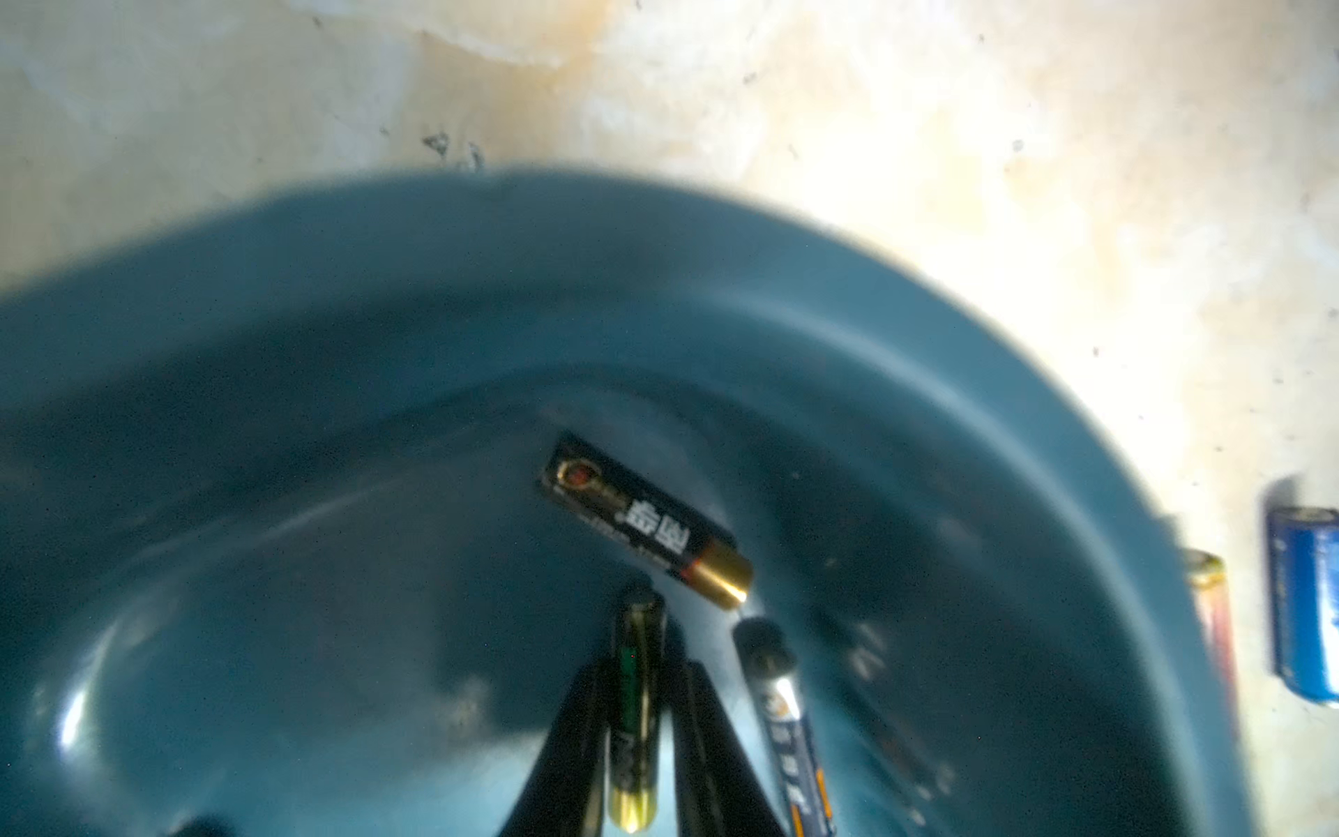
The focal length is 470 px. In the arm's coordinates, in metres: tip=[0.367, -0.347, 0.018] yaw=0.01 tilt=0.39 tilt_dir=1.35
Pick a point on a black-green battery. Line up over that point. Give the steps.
Black-green battery: pixel (636, 709)
Going straight down, the gripper lands at: (653, 684)
Error right in the picture ≈ -0.004 m
Error up in the picture ≈ 0.001 m
Picture right, in the arm's axes = (cos(yaw), sin(yaw)) = (cos(0.01), sin(0.01)) = (1.000, 0.010)
Picture up, in the arm's axes = (-sin(yaw), cos(yaw)) = (-0.010, 1.000)
Move = error right × picture right + error up × picture up = -0.004 × (1.000, 0.010) + 0.001 × (-0.010, 1.000) = (-0.004, 0.001) m
New position = tip + move = (0.367, -0.347) + (-0.004, 0.001) = (0.363, -0.346) m
Distance to move = √((-0.004)² + 0.001²) = 0.004 m
Lined up to begin with (within 0.02 m)? 0.004 < 0.02, so yes
